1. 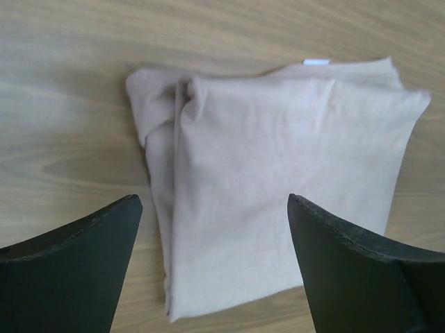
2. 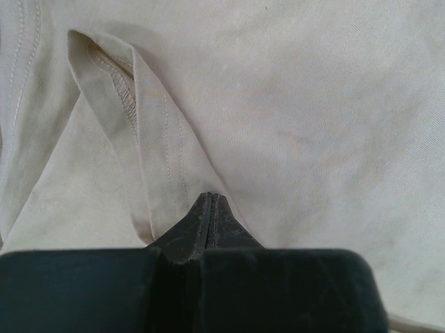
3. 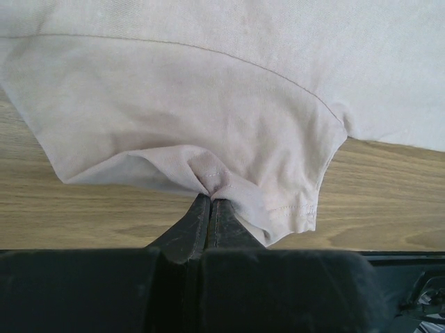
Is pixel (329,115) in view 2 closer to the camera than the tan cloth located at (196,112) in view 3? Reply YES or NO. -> YES
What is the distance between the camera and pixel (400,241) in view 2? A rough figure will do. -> ~6 inches
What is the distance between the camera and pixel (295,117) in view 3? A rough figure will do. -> ~7 inches
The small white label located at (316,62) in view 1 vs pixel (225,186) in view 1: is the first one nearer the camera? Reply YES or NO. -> NO
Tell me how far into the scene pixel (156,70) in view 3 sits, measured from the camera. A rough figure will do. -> ~6 inches
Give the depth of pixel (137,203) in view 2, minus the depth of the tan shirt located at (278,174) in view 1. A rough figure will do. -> -3 inches
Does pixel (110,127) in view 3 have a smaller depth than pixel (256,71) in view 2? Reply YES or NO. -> NO
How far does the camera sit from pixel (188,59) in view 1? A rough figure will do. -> ~8 inches
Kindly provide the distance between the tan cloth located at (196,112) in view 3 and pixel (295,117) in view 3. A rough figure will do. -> ~3 inches
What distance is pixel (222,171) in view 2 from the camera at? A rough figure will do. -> ~6 inches
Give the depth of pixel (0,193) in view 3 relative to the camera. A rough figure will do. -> ~6 inches
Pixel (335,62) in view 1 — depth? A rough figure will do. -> ~10 inches
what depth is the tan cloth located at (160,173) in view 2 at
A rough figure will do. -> ~6 inches
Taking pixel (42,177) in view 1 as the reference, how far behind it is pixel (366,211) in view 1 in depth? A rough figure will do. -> ~5 inches
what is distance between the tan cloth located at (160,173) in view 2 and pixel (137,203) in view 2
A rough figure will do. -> ~1 inch
